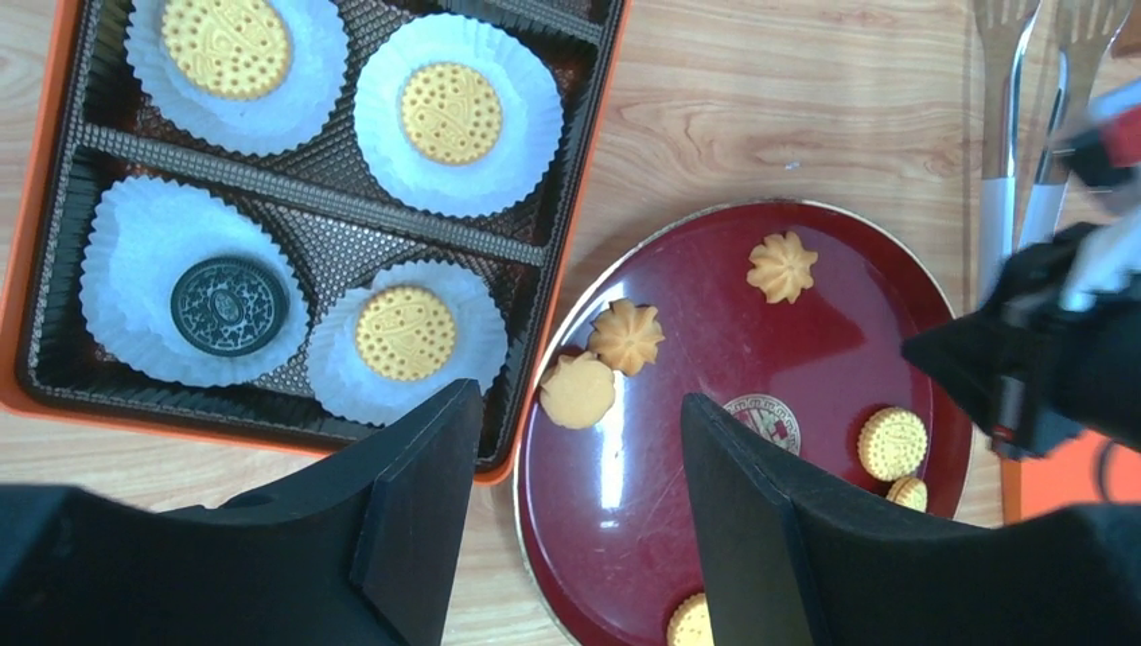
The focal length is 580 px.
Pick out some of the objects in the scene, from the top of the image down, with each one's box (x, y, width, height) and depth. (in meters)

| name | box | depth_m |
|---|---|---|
| white paper liner | [125, 0, 223, 155] | 0.258 |
| round beige cookie | [161, 0, 130, 100] | 0.249 |
| metal tongs | [973, 0, 160, 301] | 0.390 |
| black compartment tray | [17, 0, 606, 472] | 0.241 |
| white paper liner | [354, 13, 208, 204] | 0.287 |
| round beige cookie | [401, 63, 102, 103] | 0.278 |
| white paper liner | [79, 178, 229, 208] | 0.250 |
| dark red round plate | [515, 201, 456, 445] | 0.339 |
| flower-shaped cookie | [747, 231, 71, 73] | 0.339 |
| black round cookie | [171, 256, 118, 101] | 0.261 |
| white paper liner | [307, 261, 200, 164] | 0.278 |
| round beige cookie | [355, 287, 101, 94] | 0.285 |
| flower-shaped cookie | [588, 299, 77, 78] | 0.319 |
| round beige cookie | [540, 353, 76, 76] | 0.307 |
| round beige cookie | [857, 408, 71, 74] | 0.372 |

